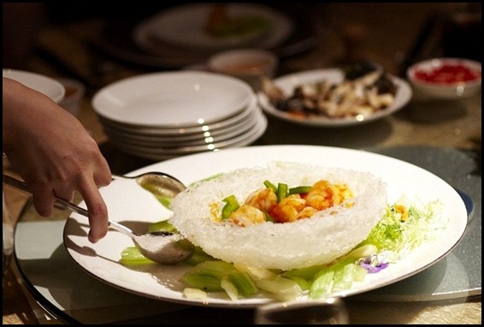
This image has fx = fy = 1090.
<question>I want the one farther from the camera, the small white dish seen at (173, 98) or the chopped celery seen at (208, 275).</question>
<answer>The small white dish</answer>
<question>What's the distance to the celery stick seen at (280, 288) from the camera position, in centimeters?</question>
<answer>85.7 centimeters</answer>
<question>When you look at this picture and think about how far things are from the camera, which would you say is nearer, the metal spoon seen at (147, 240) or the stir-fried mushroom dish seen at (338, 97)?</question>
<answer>The metal spoon</answer>
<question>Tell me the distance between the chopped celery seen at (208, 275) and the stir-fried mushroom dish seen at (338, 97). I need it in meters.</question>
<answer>0.492 meters</answer>
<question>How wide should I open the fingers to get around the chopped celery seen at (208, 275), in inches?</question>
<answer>1.0 inches</answer>
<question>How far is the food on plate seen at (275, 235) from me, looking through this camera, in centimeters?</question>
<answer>85.2 centimeters</answer>
